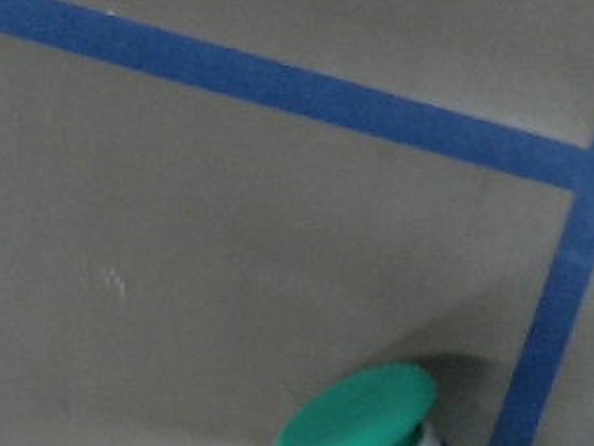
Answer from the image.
From the lens, the spot at pixel (162, 78) is about 201 mm away.
Straight-line distance, the spot at pixel (215, 265) to the spot at pixel (162, 78): 44 mm.
Relative to the camera, the spot at pixel (438, 41) sits at a depth of 208 mm.
The camera is separated from the spot at pixel (542, 58) by 211 mm.
The spot at pixel (313, 325) sits 211 mm from the camera.
